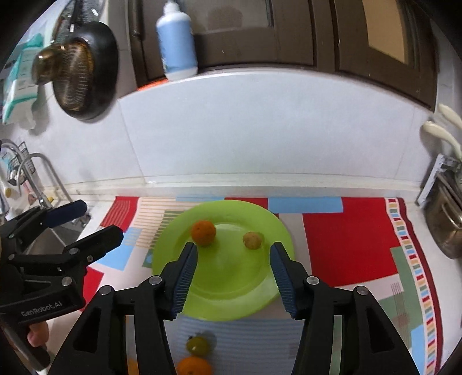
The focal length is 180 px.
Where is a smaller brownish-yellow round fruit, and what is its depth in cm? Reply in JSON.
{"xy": [252, 240], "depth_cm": 26.1}
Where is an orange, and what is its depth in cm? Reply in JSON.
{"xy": [204, 231], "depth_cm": 26.9}
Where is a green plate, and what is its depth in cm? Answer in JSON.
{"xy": [233, 284], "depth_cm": 23.0}
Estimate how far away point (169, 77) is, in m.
0.239
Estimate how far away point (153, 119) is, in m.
0.277
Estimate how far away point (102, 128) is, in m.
0.289
